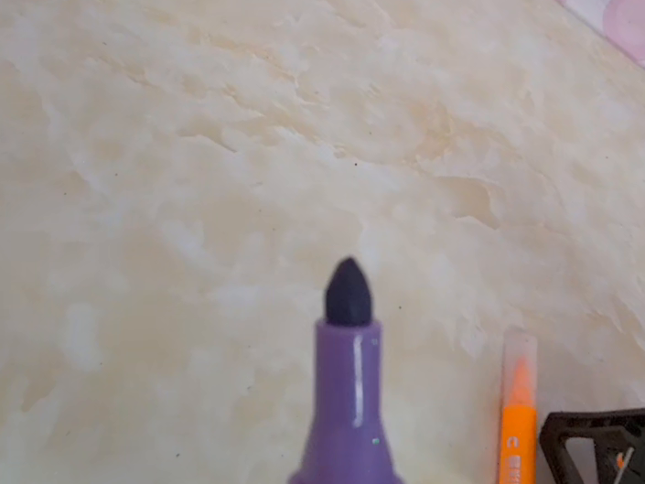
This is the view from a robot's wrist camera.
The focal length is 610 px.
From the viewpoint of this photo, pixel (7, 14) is 0.284 m away.
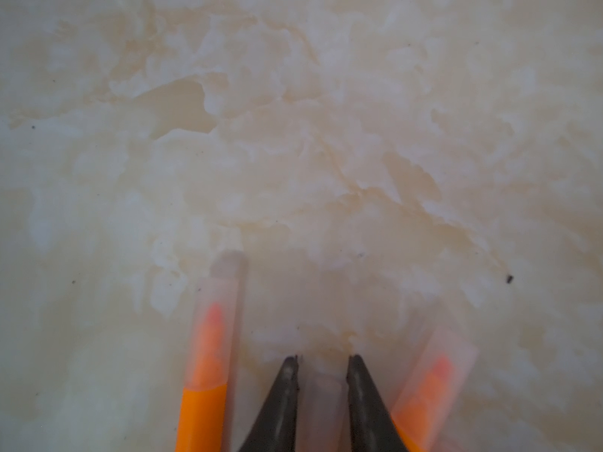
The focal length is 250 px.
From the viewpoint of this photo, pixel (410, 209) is 0.105 m away.
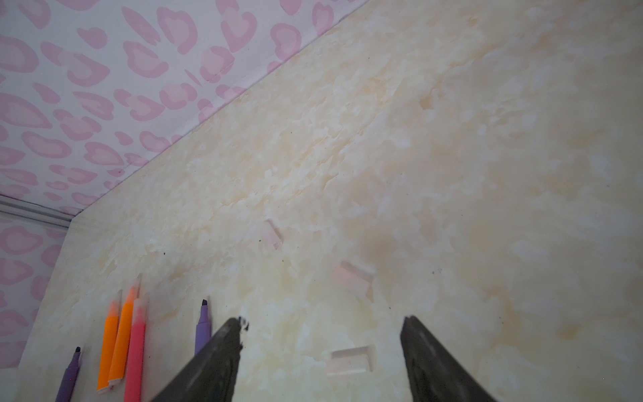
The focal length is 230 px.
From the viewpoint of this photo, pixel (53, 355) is 0.412 m away.
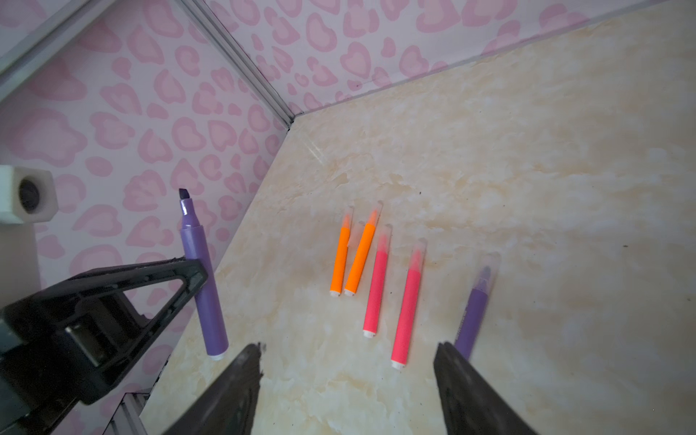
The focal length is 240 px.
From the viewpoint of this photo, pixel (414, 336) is 0.264 m away.
